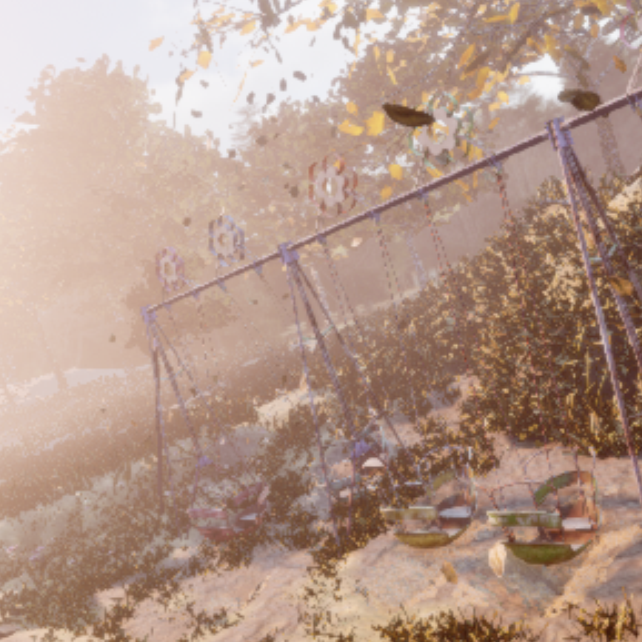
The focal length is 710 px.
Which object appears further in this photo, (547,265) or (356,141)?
(356,141)

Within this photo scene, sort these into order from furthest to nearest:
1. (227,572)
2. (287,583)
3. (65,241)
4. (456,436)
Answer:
(65,241) → (456,436) → (227,572) → (287,583)

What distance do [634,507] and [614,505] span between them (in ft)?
1.12

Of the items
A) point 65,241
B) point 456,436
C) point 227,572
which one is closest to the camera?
point 227,572

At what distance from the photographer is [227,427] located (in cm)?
2714

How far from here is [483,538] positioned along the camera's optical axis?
13936mm

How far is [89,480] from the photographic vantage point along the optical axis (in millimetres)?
24965

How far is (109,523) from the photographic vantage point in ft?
76.0

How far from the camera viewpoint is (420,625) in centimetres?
1039

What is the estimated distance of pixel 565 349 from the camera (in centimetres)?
1760

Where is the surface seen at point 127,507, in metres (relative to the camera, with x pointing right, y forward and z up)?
(-6.82, 23.99, -6.55)

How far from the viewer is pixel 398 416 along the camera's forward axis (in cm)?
2419

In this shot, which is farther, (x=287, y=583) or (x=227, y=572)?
(x=227, y=572)

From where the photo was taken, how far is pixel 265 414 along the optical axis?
91.0ft

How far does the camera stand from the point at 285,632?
1175cm

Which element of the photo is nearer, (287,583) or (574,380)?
(287,583)

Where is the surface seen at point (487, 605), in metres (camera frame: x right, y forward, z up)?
(2.33, 10.74, -4.15)

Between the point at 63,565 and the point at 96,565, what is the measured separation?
111 cm

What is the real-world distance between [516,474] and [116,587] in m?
9.57

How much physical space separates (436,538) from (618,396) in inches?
175

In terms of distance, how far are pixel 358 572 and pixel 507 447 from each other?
5.56 metres

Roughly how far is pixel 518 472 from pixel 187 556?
8015 mm

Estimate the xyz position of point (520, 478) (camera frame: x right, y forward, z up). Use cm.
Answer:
(404, 1556, -332)
